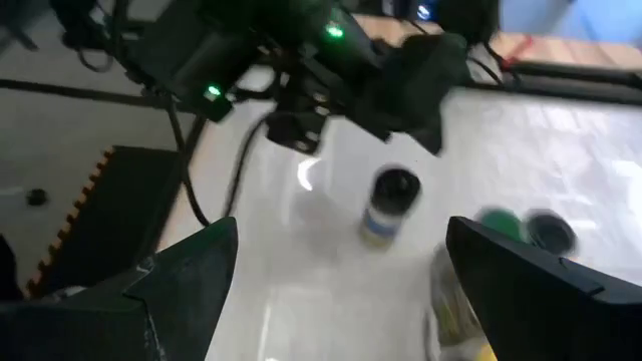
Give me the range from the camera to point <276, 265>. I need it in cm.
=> 36 cm, roughly.
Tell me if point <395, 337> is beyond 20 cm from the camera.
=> yes
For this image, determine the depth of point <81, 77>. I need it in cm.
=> That's 171 cm.
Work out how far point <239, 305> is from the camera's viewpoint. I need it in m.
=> Estimated at 0.33 m.
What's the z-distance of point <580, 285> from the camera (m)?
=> Looks like 0.06 m.
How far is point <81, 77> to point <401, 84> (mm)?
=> It's about 2047 mm.
